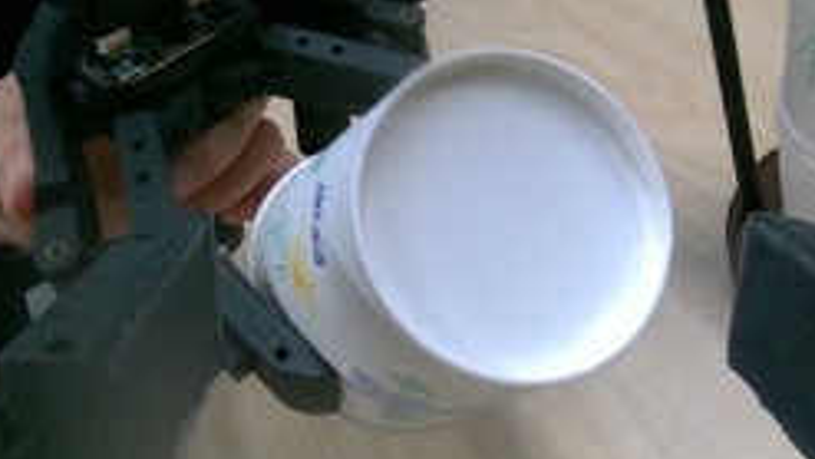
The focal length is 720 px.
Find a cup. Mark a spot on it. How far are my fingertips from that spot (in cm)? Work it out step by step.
Where the fingertips would meet: at (467, 249), depth: about 11.2 cm
Cup: at (456, 246), depth: about 10.9 cm
Forward = object depth - fingertip depth = 10.9 - 11.2 = -0.3 cm
Right of the fingertips: about -0.2 cm
Down from the fingertips: about -0.1 cm
Distance = sqrt(forward^2 + right^2 + down^2) = sqrt((-0.3)^2 + (-0.2)^2 + (-0.1)^2) = 0.4 cm
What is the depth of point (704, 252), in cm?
24.9
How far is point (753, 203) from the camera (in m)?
0.232
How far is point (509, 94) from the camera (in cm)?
11.6
